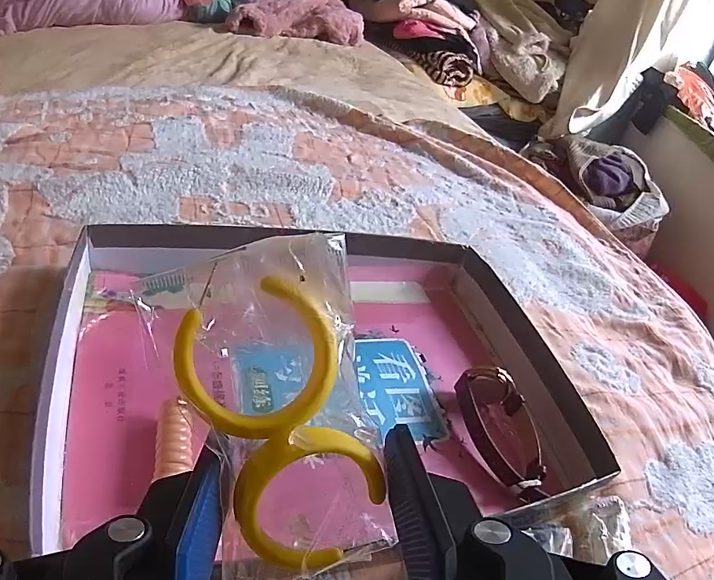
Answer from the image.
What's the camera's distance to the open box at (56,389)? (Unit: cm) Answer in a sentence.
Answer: The z-distance from the camera to the open box at (56,389) is 20.2 cm.
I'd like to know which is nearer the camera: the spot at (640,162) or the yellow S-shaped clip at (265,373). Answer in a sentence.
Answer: In this photo, of the spot at (640,162) and the yellow S-shaped clip at (265,373), the one closer to the camera is the yellow S-shaped clip at (265,373).
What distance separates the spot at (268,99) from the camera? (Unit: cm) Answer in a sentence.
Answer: From the lens, the spot at (268,99) is about 71.0 cm away.
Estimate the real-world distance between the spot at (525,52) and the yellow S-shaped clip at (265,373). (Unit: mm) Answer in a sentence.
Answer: From the spot at (525,52) to the yellow S-shaped clip at (265,373) it is 1797 mm.
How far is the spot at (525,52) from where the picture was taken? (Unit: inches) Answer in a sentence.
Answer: The range from the camera to the spot at (525,52) is 60.2 in.
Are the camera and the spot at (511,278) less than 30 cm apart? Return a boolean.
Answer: False
